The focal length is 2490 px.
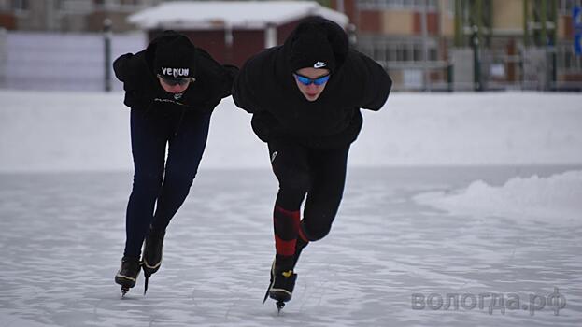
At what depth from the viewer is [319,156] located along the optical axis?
13.6 metres

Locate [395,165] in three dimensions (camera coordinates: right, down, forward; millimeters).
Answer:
(1808, 40, 42969)

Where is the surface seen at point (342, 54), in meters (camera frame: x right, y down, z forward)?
(0.26, -0.55, 12.56)

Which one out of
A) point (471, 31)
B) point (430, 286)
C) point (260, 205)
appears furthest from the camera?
point (471, 31)

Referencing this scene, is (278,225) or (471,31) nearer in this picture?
(278,225)

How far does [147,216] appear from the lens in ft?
47.1

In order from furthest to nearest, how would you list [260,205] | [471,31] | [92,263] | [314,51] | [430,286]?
[471,31], [260,205], [92,263], [430,286], [314,51]

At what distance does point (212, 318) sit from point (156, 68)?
152 cm

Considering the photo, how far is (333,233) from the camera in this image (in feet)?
73.7

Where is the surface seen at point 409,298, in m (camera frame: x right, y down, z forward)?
(0.68, 0.77, 14.18)

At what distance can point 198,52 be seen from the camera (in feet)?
47.1

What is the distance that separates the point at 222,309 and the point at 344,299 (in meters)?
0.98

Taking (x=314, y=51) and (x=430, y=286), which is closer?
(x=314, y=51)

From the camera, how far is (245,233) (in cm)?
2227

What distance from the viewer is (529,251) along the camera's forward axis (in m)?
18.9

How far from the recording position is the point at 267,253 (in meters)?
19.1

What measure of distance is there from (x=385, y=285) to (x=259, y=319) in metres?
2.65

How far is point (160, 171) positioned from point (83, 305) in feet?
3.33

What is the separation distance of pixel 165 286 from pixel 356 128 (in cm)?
254

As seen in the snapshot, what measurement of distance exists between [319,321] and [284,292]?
0.56 m

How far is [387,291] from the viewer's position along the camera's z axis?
1478 cm

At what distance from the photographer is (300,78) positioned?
12.3m
